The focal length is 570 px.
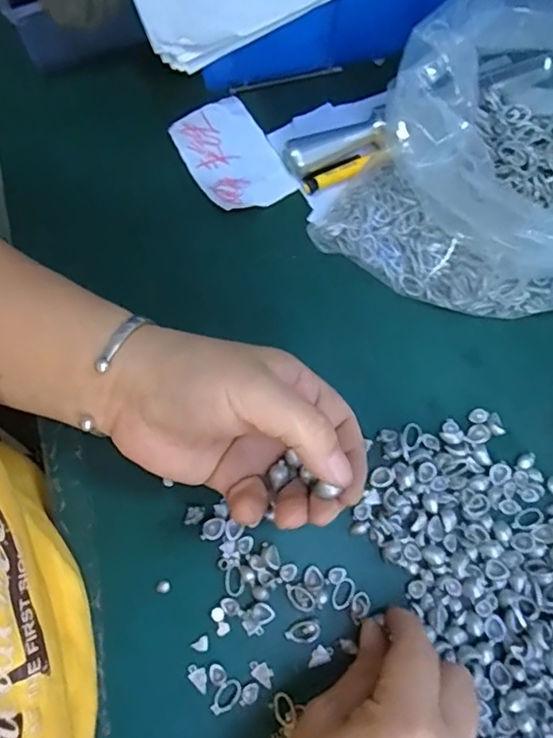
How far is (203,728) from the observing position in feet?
0.912

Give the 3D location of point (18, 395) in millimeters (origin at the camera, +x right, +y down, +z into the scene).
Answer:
(-115, 12, 253)

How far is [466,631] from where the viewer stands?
29.5 cm

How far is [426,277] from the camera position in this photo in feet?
1.094

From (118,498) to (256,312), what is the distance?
131 millimetres

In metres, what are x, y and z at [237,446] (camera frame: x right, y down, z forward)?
(-0.018, 0.036, 0.268)

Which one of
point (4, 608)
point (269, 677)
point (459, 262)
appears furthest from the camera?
point (459, 262)

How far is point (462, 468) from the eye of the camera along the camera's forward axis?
31.4 cm

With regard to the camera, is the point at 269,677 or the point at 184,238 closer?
the point at 269,677

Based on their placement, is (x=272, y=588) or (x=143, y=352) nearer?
(x=143, y=352)

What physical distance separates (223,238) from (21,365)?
0.149 meters

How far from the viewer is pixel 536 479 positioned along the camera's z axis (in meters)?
0.316

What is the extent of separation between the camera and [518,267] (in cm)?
29.3

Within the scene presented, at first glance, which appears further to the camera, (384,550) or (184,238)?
(184,238)

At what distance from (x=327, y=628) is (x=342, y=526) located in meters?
0.051

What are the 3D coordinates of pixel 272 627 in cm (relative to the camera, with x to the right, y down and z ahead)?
(-0.2, 13.1, 29.2)

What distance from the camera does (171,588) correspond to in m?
0.293

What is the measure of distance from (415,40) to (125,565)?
31.4 cm

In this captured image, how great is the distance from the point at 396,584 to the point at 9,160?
1.078ft

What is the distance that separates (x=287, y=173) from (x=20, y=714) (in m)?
0.300

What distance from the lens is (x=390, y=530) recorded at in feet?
0.996

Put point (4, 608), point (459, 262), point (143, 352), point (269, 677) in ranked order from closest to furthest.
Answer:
point (4, 608) → point (143, 352) → point (269, 677) → point (459, 262)

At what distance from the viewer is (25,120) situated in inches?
13.67
